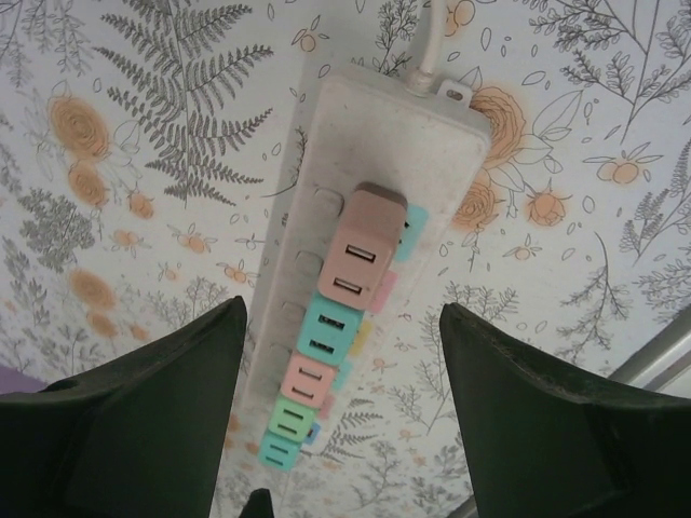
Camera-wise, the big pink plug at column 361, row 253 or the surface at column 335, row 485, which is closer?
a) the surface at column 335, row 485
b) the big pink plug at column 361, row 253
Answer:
b) the big pink plug at column 361, row 253
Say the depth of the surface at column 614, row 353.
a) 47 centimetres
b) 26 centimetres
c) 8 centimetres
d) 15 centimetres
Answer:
b) 26 centimetres
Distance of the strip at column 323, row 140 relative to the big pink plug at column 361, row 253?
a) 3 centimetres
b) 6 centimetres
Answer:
b) 6 centimetres
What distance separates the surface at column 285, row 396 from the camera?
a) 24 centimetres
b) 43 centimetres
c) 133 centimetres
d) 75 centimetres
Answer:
a) 24 centimetres
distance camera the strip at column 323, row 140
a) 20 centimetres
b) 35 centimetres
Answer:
a) 20 centimetres
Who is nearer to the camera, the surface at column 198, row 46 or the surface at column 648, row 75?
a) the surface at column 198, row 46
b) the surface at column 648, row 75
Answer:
b) the surface at column 648, row 75
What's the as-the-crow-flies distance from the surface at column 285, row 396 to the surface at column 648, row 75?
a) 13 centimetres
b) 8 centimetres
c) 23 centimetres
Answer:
c) 23 centimetres
